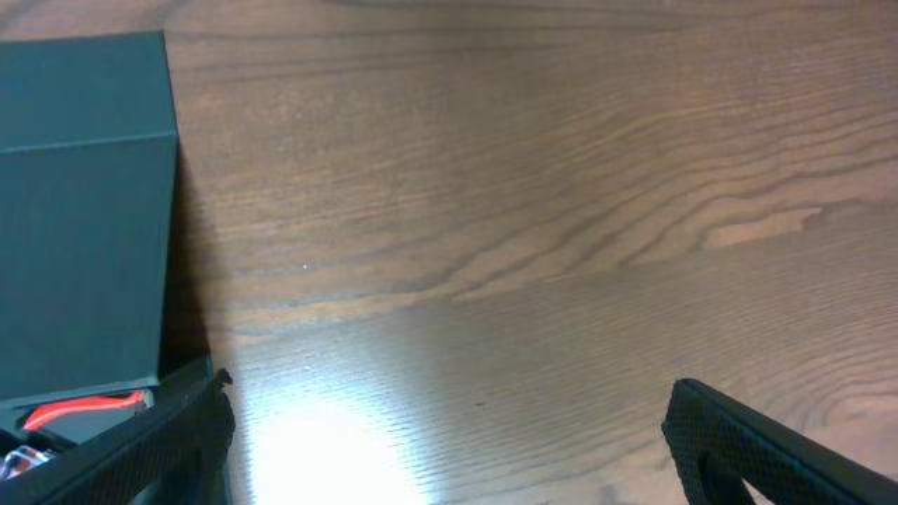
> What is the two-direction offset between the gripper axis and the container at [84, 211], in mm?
248 left and 32 down
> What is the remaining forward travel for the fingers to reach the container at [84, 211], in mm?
219
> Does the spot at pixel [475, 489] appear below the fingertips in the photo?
yes
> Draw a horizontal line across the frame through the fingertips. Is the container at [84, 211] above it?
yes
